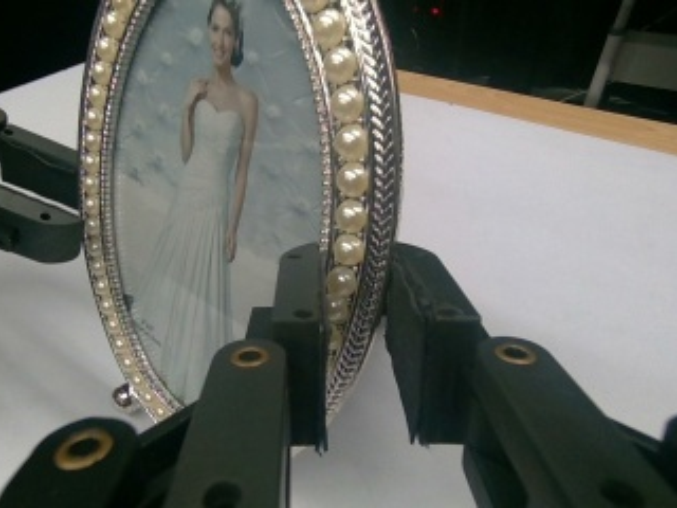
**How far off is pixel [610, 274] from whoever took this picture? No need to be exact.**
25 cm

**please estimate depth for pixel [240, 180]
No need to be exact.**
14 cm

**How long would a straight line from pixel [72, 314] to pixel [610, 274] be? No need to be exact.**
28 cm

**Find the distance between pixel [72, 314] and the camera. No need to be exact.**
23 cm

**Estimate the camera's range to pixel [557, 32]. No need to be exact.**
145 cm

**Please estimate how far pixel [240, 180] lies from pixel [563, 358]. No need to be exact.**
16 cm

**Between pixel [582, 240] and pixel [646, 331], which is at greater depth?**
Pixel [582, 240]

**Distance of pixel [563, 358] from the lens? No need to be exact.**
21 cm

